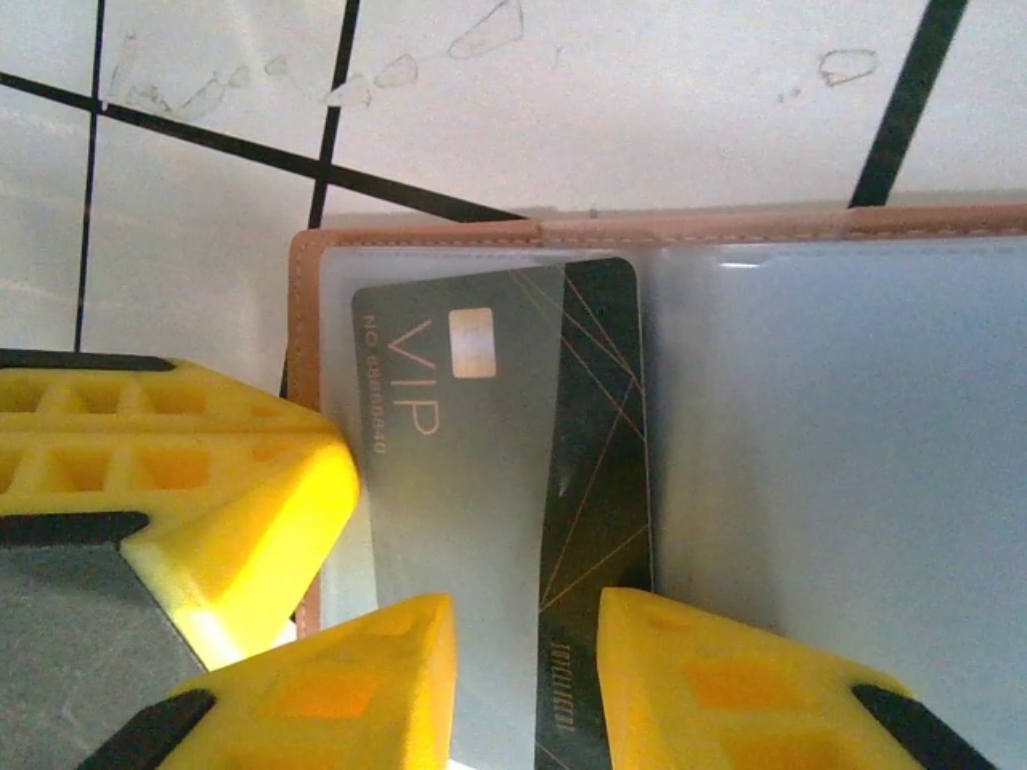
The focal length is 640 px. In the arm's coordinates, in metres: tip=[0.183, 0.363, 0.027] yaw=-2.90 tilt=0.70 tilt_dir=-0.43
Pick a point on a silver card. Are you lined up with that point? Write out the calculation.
Silver card: at (467, 467)
Going straight down, the gripper lands at: (552, 609)
Offset right in the image ≈ -0.015 m
Offset up in the image ≈ 0.021 m
Image right, in the arm's axes = (cos(yaw), sin(yaw)) = (cos(-2.90), sin(-2.90)) = (-0.971, -0.239)
Image up, in the arm's axes = (-sin(yaw), cos(yaw)) = (0.239, -0.971)
Move = offset right × image right + offset up × image up = -0.015 × (-0.971, -0.239) + 0.021 × (0.239, -0.971) = (0.020, -0.017) m
Target = tip + move = (0.183, 0.363) + (0.020, -0.017) = (0.203, 0.346) m
Length of the move = √(0.020² + (-0.017)²) = 0.026 m
Lined up (within 0.02 m)? 0.026 ≥ 0.02, so no
